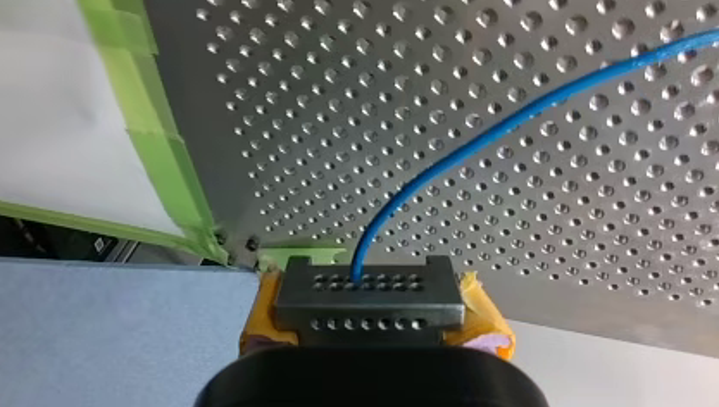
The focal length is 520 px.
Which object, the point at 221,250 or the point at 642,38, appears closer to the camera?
the point at 642,38

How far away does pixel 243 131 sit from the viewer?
0.349m

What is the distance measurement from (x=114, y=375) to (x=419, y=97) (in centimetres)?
50.7

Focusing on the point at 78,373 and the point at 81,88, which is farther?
the point at 78,373

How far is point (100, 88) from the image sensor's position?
35.2 cm

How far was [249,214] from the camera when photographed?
1.363ft

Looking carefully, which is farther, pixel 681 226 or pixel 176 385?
pixel 176 385

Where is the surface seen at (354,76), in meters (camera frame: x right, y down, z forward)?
(-0.003, -0.071, 0.292)

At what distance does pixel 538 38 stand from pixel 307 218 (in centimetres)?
21.3

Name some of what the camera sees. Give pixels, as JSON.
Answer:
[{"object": "blue cable", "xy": [473, 144]}]

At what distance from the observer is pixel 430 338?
0.114 meters

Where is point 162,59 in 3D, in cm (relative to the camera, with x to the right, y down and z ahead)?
(-11.9, -8.7, 31.9)

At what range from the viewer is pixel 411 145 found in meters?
0.319

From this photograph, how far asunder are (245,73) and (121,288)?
0.974 feet

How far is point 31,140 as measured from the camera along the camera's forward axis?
0.422m

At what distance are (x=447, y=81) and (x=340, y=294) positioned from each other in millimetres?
193

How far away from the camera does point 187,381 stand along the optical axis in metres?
0.598

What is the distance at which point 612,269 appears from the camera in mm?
355
